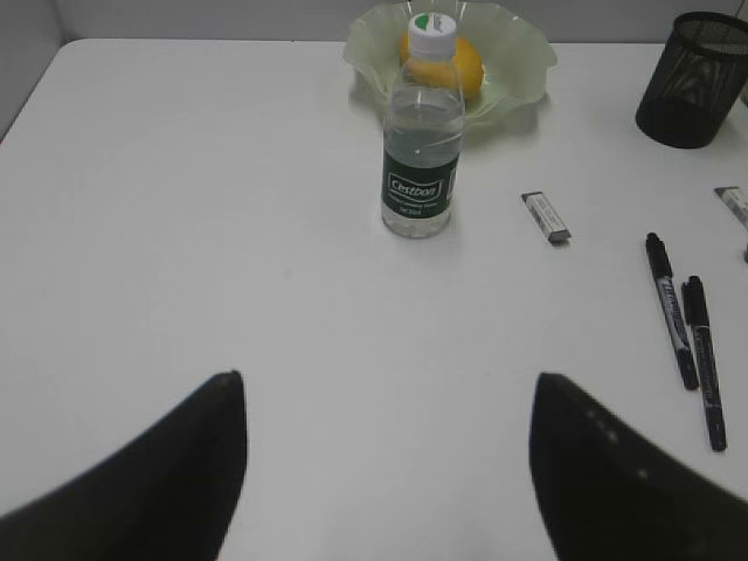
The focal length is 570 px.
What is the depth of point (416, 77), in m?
0.390
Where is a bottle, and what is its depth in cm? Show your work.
Position in the image: (424, 122)
Endpoints: (384, 120), (462, 130)
Span in the image = sqrt((462 - 384)**2 + (130 - 120)**2) = 79 px
Real span ~ 5.6 cm
Depth = focal length * real span / span in the image = 570 * 5.6 / 79 = 40.4 cm
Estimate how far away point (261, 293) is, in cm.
43.5
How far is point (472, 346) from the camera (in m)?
0.411
